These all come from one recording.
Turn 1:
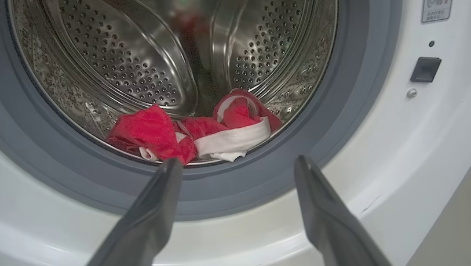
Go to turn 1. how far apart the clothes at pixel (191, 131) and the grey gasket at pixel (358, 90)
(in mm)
Approx. 216 mm.
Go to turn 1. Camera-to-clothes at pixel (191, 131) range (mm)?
Approx. 375 mm.
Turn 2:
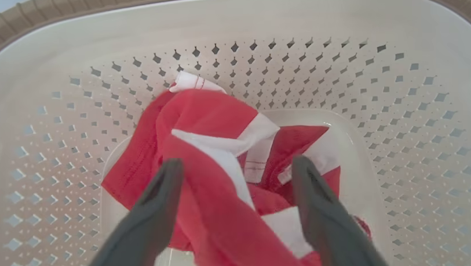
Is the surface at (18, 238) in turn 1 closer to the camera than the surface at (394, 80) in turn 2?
No.
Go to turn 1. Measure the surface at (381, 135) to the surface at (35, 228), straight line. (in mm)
Approx. 332 mm.
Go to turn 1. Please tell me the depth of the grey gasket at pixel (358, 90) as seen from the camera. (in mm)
Approx. 234 mm.
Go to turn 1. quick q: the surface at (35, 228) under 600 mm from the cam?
Yes.
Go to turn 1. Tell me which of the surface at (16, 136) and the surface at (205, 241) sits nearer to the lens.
The surface at (16, 136).
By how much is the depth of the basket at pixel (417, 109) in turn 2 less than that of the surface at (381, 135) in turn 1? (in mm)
105 mm.
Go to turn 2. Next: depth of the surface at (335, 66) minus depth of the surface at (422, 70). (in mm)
Approx. 38 mm.
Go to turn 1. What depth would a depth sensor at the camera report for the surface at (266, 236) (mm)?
Approx. 321 mm.
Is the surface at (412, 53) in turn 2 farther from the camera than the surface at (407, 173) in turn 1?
No.
